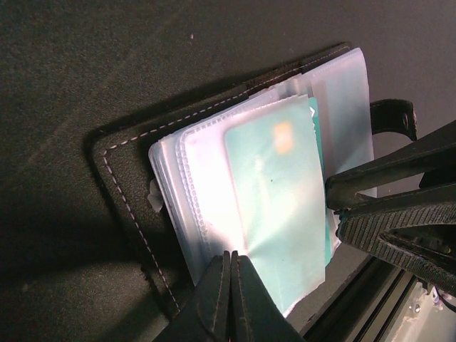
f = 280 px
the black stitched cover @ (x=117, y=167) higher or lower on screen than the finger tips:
higher
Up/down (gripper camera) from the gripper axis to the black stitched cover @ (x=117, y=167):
up
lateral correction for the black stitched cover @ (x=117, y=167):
left
